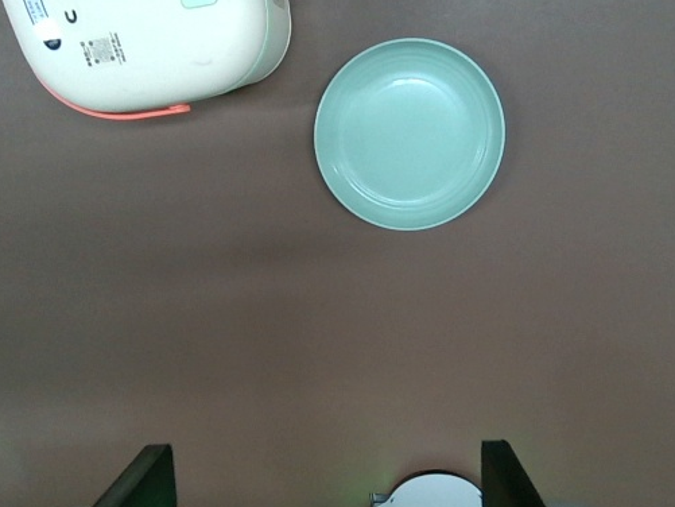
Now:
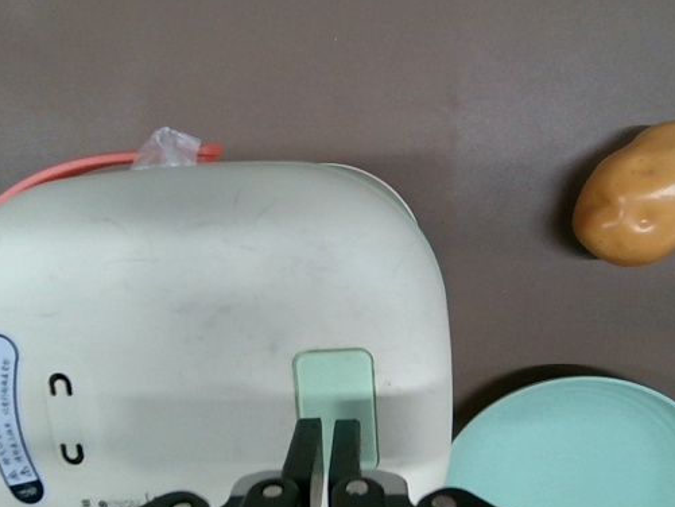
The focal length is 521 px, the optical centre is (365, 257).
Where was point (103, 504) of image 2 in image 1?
[90, 43]
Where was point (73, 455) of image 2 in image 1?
[71, 17]
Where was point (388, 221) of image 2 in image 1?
out of view
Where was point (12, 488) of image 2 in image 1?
[45, 42]
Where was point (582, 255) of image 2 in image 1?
out of view
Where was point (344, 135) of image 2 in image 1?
out of view
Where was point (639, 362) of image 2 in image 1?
[438, 32]
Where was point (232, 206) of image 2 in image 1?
out of view
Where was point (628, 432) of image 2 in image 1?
[435, 81]
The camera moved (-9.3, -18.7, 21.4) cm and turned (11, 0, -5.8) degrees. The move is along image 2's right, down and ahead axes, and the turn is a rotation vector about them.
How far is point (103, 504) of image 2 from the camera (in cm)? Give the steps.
Match in image 1: (90, 43)
Lens distortion: small
With the camera's turn undone = (90, 43) rotated by (-11, 0, 5.8) degrees = (124, 128)
Shift in y = 128 - 504 = -376 px
Pixels from centre = 128 - 257 = -129 px
Depth = (focal length * move down - pixels from centre * move ahead) / shift = (521 * (-18.7) - (-129) * 21.4) / (-376) = (-9742.7 - (-2760.6)) / (-376) = -6982.1 / (-376) = 18.6 cm
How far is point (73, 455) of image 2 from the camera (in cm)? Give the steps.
Match in image 1: (71, 17)
Lens distortion: small
With the camera's turn undone = (71, 17) rotated by (-11, 0, 5.8) degrees = (111, 104)
Shift in y = 104 - 455 = -351 px
Pixels from centre = 104 - 257 = -153 px
Depth = (focal length * move down - pixels from centre * move ahead) / shift = (521 * (-18.7) - (-153) * 21.4) / (-351) = (-9742.7 - (-3274.2)) / (-351) = -6468.5 / (-351) = 18.4 cm
